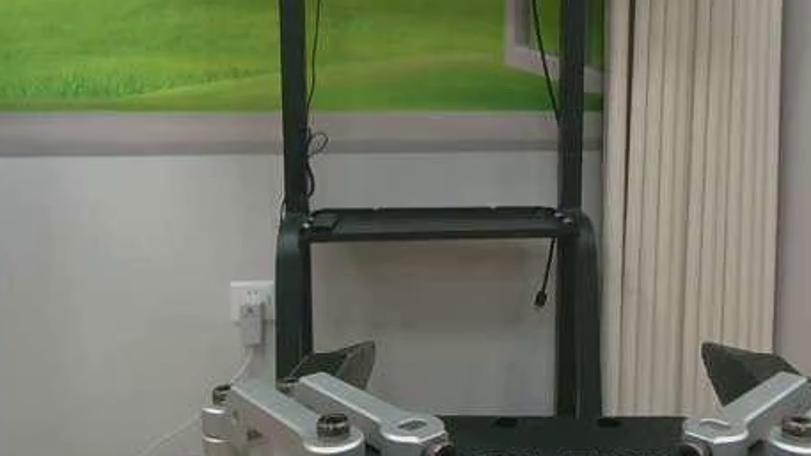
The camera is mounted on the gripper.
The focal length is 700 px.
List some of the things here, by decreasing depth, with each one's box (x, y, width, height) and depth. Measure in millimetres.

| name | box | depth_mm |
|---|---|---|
| white wall socket | [229, 280, 46, 43] | 1394 |
| white power plug | [229, 280, 46, 68] | 1385 |

